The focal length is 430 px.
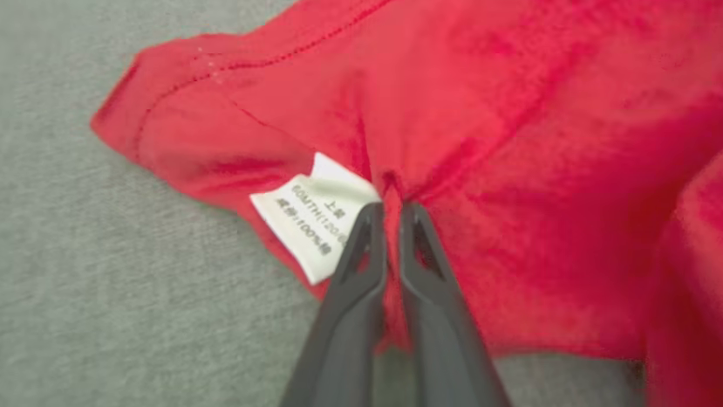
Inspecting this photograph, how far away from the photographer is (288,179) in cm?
12.0

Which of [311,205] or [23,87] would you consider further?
[23,87]

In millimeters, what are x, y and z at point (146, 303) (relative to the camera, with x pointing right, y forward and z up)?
(-53, 111, -25)

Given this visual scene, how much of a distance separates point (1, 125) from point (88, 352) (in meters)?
0.094

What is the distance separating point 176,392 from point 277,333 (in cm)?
2.5

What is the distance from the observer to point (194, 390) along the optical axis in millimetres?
100

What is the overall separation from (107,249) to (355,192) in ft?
0.225

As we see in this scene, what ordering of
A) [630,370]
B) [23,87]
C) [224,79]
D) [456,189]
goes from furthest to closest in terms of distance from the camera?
[23,87] > [224,79] > [456,189] > [630,370]

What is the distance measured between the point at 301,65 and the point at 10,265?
0.099 meters

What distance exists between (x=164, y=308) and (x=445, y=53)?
0.353 ft

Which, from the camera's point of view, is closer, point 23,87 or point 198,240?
point 198,240

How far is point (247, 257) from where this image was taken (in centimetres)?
11.3

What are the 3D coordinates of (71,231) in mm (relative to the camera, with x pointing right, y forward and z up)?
(-81, 124, -8)

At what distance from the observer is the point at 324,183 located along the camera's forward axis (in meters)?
0.115

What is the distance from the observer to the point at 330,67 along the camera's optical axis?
5.27 inches

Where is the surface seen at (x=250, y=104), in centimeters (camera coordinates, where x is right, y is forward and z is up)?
(-3.3, 13.0, 3.0)

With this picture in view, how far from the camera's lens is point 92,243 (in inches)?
4.77

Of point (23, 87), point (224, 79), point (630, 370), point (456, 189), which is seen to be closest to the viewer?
point (630, 370)

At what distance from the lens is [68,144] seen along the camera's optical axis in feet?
0.459

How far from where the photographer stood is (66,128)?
0.144 metres

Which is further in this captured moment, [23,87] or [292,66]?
[23,87]

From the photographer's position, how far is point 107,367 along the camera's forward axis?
0.345 feet
